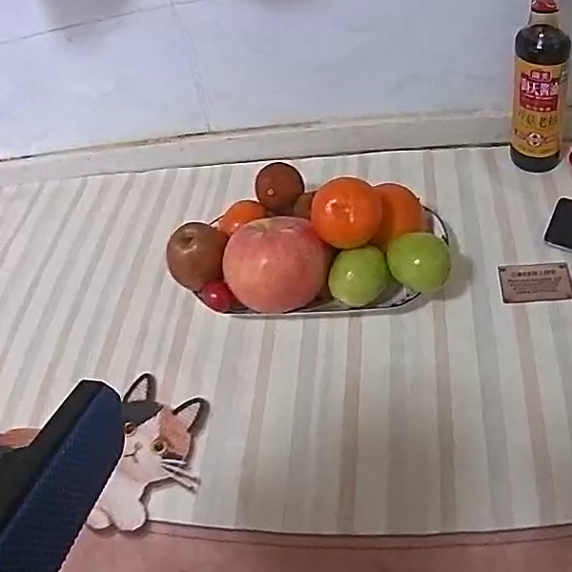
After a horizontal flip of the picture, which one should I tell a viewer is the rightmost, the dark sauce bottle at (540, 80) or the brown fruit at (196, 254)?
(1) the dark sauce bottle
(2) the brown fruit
2
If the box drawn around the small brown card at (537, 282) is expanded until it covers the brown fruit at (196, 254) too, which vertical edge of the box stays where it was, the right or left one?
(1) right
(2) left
1
